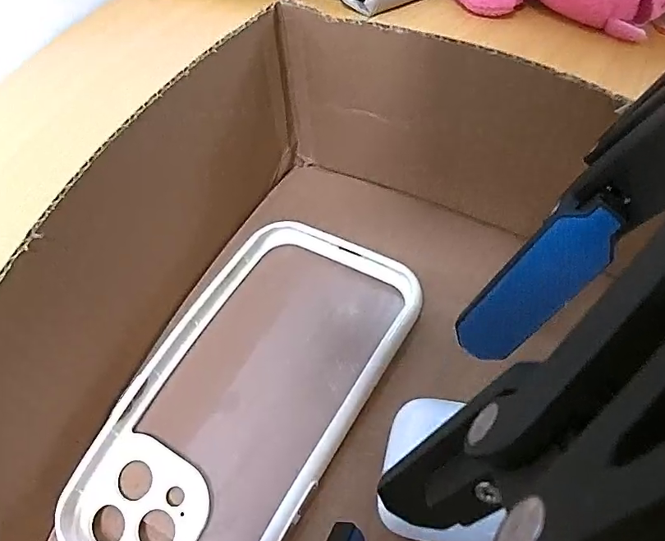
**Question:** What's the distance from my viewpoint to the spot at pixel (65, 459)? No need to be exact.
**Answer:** Around 17 cm.

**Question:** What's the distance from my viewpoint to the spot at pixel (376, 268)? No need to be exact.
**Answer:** Around 22 cm.

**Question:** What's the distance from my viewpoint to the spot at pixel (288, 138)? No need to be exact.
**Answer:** Around 25 cm.

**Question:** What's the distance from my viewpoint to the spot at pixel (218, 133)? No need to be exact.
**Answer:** Around 21 cm.

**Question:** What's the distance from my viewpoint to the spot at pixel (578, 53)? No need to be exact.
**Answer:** Around 33 cm.

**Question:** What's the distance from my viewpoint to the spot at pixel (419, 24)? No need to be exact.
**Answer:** Around 36 cm.

